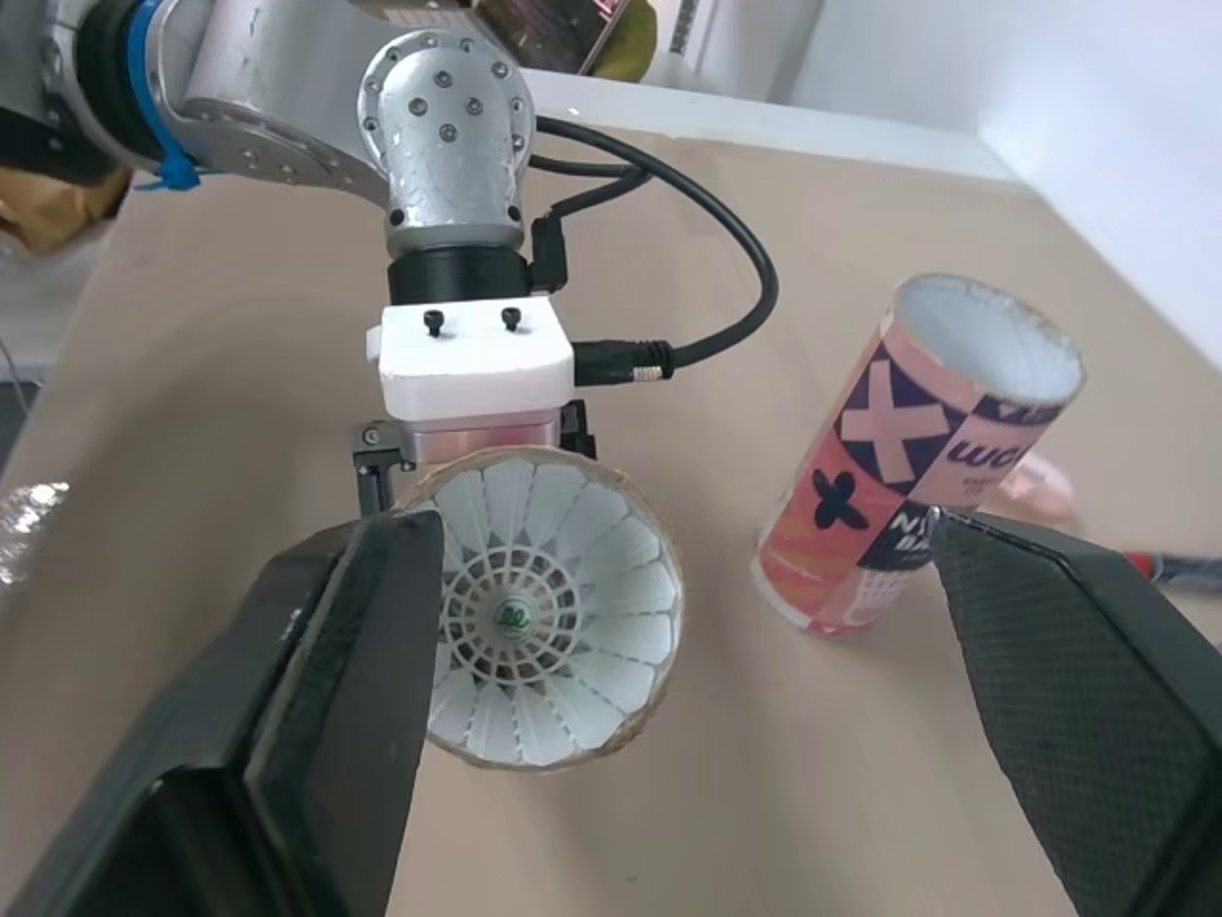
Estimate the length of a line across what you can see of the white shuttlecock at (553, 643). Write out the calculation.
Actual size ~ 6.7 cm
Endpoints: (531, 447), (568, 764)
Size in pixels = sqrt((568 - 531)**2 + (764 - 447)**2) = 319 px
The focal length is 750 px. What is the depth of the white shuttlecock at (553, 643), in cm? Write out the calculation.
Distance from the camera = focal length * actual size / size in pixels = 750 * 6.7 / 319 = 15.8 cm
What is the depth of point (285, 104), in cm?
22.6
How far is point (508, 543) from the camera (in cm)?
16.8
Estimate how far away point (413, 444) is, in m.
0.19
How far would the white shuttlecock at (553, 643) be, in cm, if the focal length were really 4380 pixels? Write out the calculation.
Distance from the camera = focal length * actual size / size in pixels = 4380 * 6.7 / 319 = 92.0 cm
